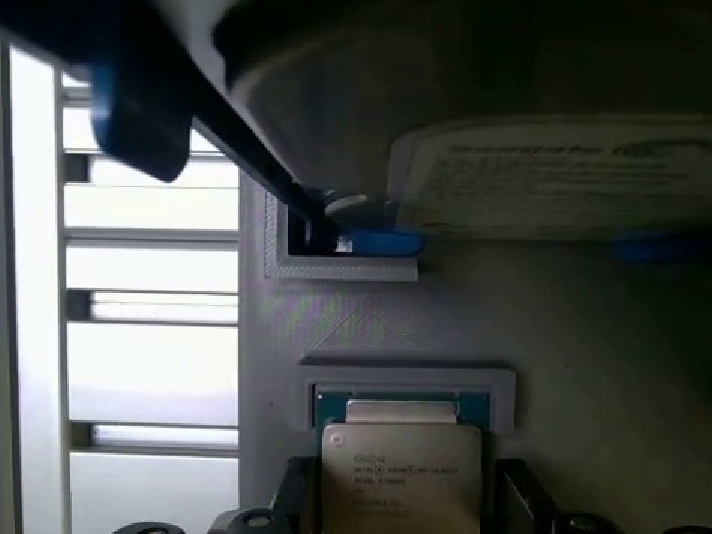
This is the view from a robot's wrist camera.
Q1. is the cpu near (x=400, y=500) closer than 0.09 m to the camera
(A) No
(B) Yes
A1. A

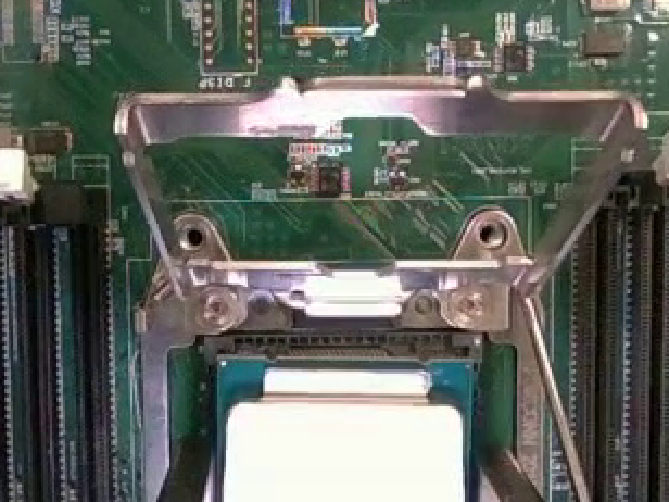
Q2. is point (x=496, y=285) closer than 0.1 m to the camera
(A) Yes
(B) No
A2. B

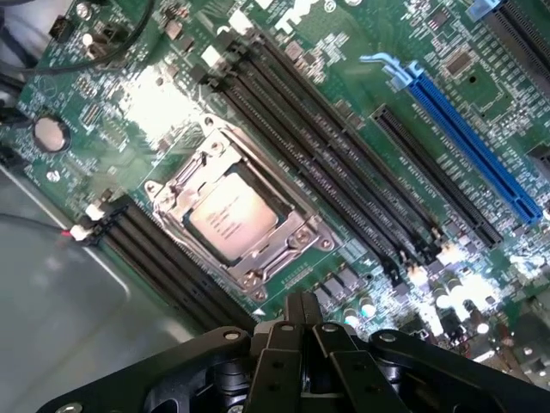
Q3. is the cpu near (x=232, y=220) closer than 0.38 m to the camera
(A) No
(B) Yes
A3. B

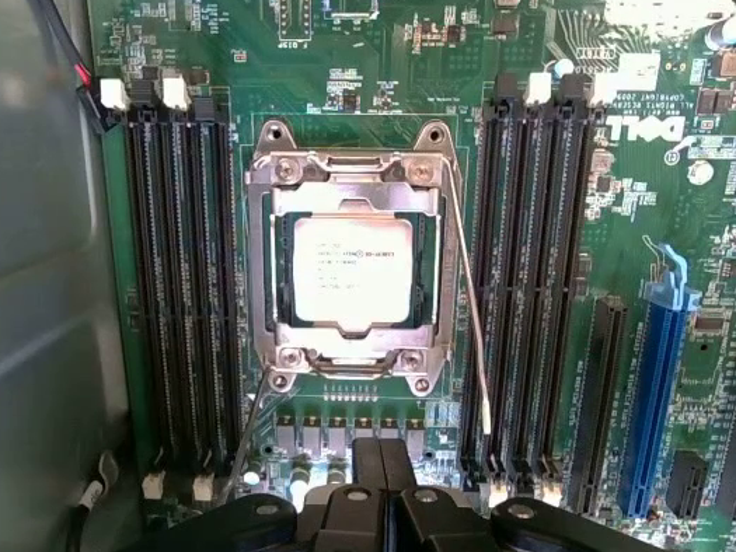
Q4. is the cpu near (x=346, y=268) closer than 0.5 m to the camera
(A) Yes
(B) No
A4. A

